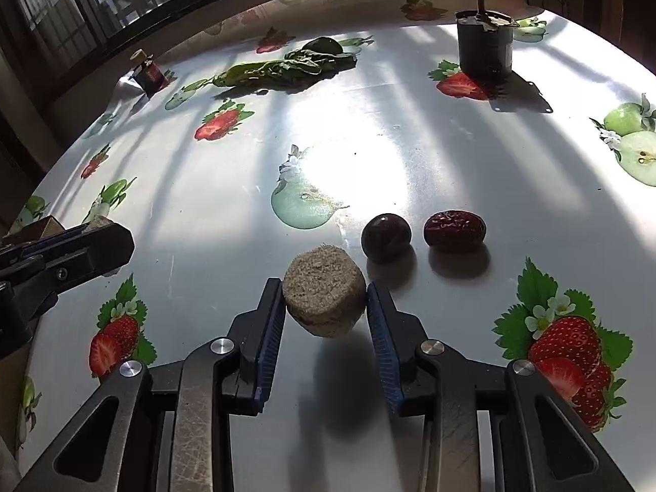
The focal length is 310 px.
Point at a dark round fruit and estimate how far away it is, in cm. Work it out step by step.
Pixel: (388, 235)
Edge pixels: (367, 256), (404, 219)
Size in pixels = sqrt((404 - 367)^2 + (256 - 219)^2) = 52 px
Physical size: about 2.7 cm
Depth = focal length * physical size / size in pixels = 310 * 2.7 / 52 = 16.1 cm
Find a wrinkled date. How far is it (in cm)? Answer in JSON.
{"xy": [449, 230], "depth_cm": 14.2}
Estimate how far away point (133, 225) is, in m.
0.247
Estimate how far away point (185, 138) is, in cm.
33.1
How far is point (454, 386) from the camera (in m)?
0.061
